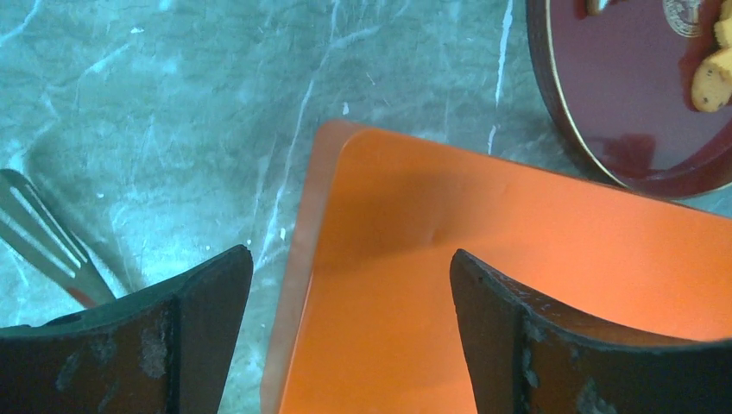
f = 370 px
Is it pixel (362, 109) or pixel (679, 123) that's farther from the camera? Format: JSON
Answer:
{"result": "pixel (679, 123)"}
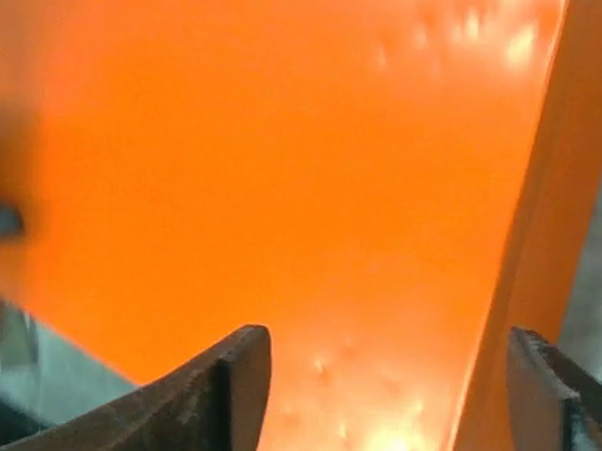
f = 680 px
Is it pixel (385, 10) or pixel (128, 258) that's farther from the camera? Format: JSON
Answer:
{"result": "pixel (128, 258)"}
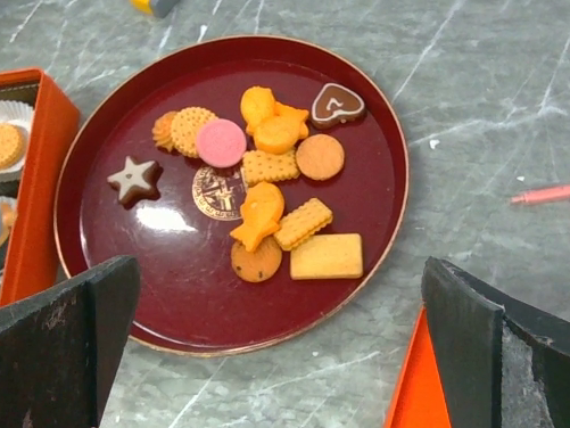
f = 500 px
Is it pixel (117, 180) or pixel (95, 62) that's farther from the camera? Format: JSON
Answer:
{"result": "pixel (95, 62)"}
